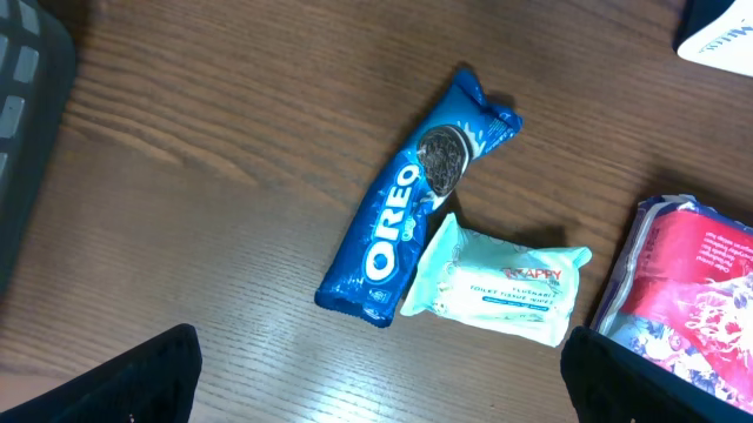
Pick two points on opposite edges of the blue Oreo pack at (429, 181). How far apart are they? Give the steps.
Actual size ~ 18.7 cm
Edges: (342, 312), (485, 98)
Size in pixels = sqrt((485 - 342)**2 + (312 - 98)**2) = 257 px
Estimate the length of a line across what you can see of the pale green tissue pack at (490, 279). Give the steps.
Actual size ~ 11.1 cm
Edges: (419, 262), (575, 301)
Size in pixels = sqrt((575 - 419)**2 + (301 - 262)**2) = 161 px
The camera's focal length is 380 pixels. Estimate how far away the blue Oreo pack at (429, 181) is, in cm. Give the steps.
Depth = focal length * actual size / size in pixels = 380 * 18.7 / 257 = 27.6 cm
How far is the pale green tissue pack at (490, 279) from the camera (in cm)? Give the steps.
Depth = focal length * actual size / size in pixels = 380 * 11.1 / 161 = 26.2 cm
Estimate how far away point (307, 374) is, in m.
0.301
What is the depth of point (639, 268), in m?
0.259
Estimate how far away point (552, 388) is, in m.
0.305
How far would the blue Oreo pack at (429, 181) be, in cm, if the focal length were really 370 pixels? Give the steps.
Depth = focal length * actual size / size in pixels = 370 * 18.7 / 257 = 26.9 cm
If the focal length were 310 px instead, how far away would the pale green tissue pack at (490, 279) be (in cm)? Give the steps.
Depth = focal length * actual size / size in pixels = 310 * 11.1 / 161 = 21.4 cm
